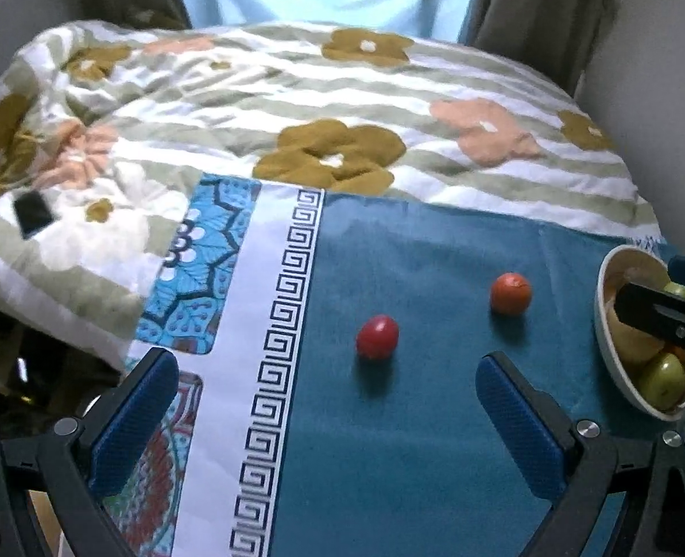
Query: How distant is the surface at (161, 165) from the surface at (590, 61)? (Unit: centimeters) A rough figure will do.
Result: 155 cm
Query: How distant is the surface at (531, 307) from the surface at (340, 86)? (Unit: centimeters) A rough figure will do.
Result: 72 cm
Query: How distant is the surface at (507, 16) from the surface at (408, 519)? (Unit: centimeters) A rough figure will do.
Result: 150 cm
